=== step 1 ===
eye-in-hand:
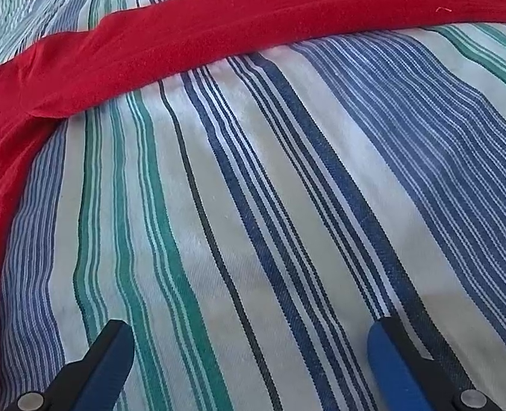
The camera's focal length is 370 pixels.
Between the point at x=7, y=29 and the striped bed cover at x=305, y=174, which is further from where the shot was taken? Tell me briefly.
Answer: The point at x=7, y=29 lies farther out.
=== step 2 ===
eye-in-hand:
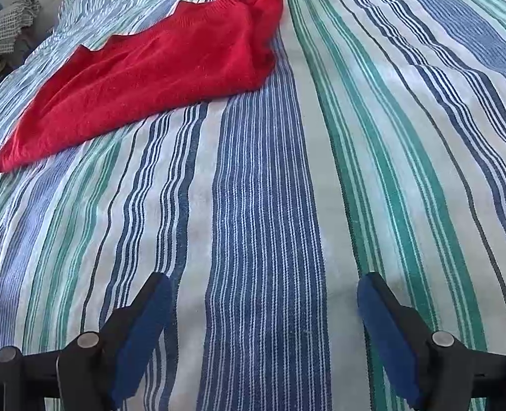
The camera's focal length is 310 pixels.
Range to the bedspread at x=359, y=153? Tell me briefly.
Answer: The bedspread at x=359, y=153 sits about 15.4 cm away.
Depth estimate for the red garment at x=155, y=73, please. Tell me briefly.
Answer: It's about 26.3 cm away.
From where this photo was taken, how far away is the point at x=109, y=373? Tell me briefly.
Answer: Maybe 6.3 cm.
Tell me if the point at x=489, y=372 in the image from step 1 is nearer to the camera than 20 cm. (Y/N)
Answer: Y.
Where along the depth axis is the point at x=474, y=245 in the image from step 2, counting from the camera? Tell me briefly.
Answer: I'd say 10.8 cm.
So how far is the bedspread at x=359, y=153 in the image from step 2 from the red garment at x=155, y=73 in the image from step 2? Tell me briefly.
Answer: I get 21.0 cm.
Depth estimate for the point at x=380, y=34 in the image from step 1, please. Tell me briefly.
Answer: About 16.6 cm.
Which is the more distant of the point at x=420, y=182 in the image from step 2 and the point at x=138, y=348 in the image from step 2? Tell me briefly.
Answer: That would be the point at x=420, y=182 in the image from step 2.
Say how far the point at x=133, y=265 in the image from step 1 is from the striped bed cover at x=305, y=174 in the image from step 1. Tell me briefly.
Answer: Roughly 7.6 cm.
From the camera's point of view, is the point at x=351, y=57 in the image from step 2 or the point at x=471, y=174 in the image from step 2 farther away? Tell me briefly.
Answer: The farther one is the point at x=351, y=57 in the image from step 2.
